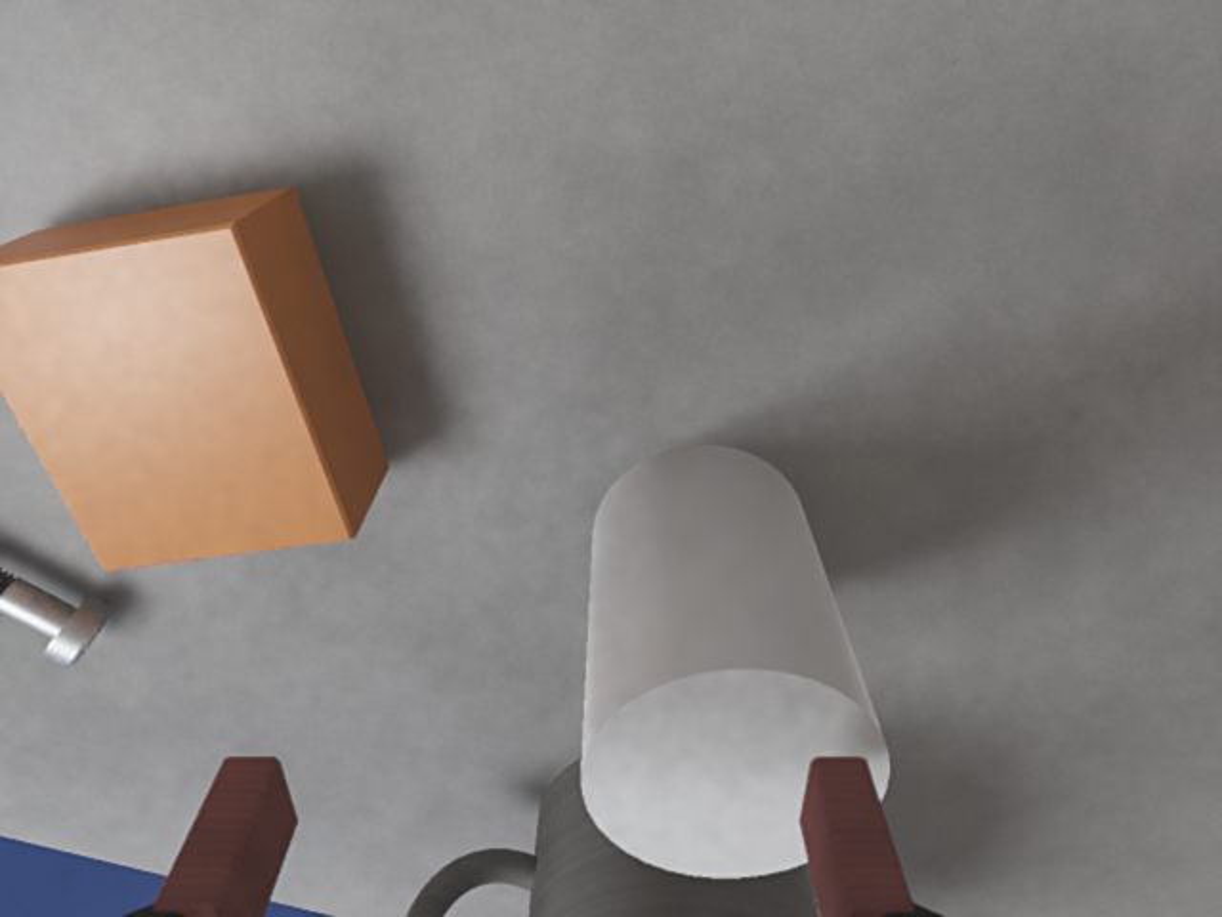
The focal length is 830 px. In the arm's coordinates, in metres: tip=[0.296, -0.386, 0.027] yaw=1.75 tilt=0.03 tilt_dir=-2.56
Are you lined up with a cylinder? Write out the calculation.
Cylinder: pixel (713, 667)
Spot straight below the gripper: (573, 498)
Offset right in the picture ≈ 0.028 m
Offset up in the picture ≈ 0.016 m (measured in the arm's xy plane; from this camera angle, the point appears below the landing spot)
Picture right, in the arm's axes = (cos(yaw), sin(yaw)) = (cos(1.75), sin(1.75)) = (-0.178, 0.984)
Picture up, in the arm's axes = (-sin(yaw), cos(yaw)) = (-0.984, -0.178)
Move = offset right × picture right + offset up × picture up = 0.028 × (-0.178, 0.984) + 0.016 × (-0.984, -0.178) = (-0.021, 0.025) m
Target = tip + move = (0.296, -0.386) + (-0.021, 0.025) = (0.275, -0.361) m
Length of the move = √((-0.021)² + 0.025²) = 0.033 m
Lined up (within 0.02 m)? 0.033 ≥ 0.02, so no
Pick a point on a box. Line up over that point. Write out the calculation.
Box: pixel (188, 381)
Spot straight below the gripper: (573, 498)
Offset right in the picture ≈ -0.075 m
Offset up in the picture ≈ 0.048 m
Picture right, in the arm's axes = (cos(yaw), sin(yaw)) = (cos(1.75), sin(1.75)) = (-0.178, 0.984)
Picture up, in the arm's axes = (-sin(yaw), cos(yaw)) = (-0.984, -0.178)
Move = offset right × picture right + offset up × picture up = -0.075 × (-0.178, 0.984) + 0.048 × (-0.984, -0.178) = (-0.034, -0.082) m
Target = tip + move = (0.296, -0.386) + (-0.034, -0.082) = (0.262, -0.468) m
Length of the move = √((-0.034)² + (-0.082)²) = 0.089 m
Already lined up (within 0.02 m)? 0.089 ≥ 0.02, so no
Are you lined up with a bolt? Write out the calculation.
Bolt: pixel (54, 618)
Spot straight below the gripper: (573, 498)
Offset right in the picture ≈ -0.140 m
Offset up in the picture ≈ -0.032 m
Picture right, in the arm's axes = (cos(yaw), sin(yaw)) = (cos(1.75), sin(1.75)) = (-0.178, 0.984)
Picture up, in the arm's axes = (-sin(yaw), cos(yaw)) = (-0.984, -0.178)
Move = offset right × picture right + offset up × picture up = -0.140 × (-0.178, 0.984) + (-0.032) × (-0.984, -0.178) = (0.056, -0.132) m
Target = tip + move = (0.296, -0.386) + (0.056, -0.132) = (0.352, -0.518) m
Length of the move = √(0.056² + (-0.132)²) = 0.143 m
Lined up (within 0.02 m)? 0.143 ≥ 0.02, so no
